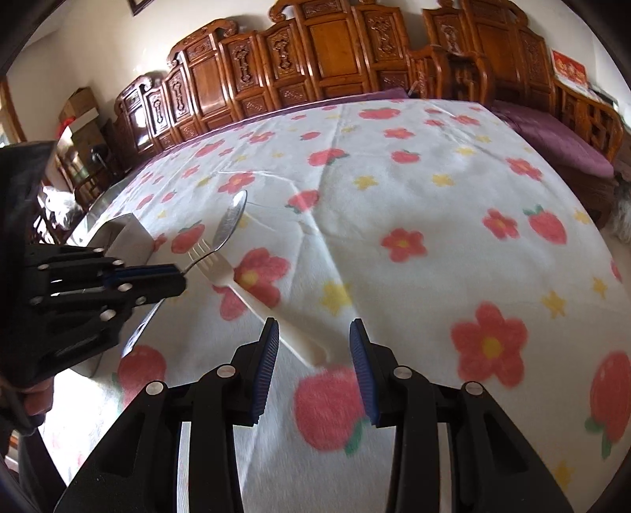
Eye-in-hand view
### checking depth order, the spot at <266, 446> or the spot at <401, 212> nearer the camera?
The spot at <266, 446>.

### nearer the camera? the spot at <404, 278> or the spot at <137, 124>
The spot at <404, 278>.

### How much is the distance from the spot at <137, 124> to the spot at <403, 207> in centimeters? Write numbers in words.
One hundred ninety-six centimetres.

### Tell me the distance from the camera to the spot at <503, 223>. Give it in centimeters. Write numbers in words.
Sixteen centimetres.

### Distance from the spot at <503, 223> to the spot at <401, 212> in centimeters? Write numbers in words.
Nine centimetres.

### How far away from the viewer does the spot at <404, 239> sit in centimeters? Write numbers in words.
Eighteen centimetres.

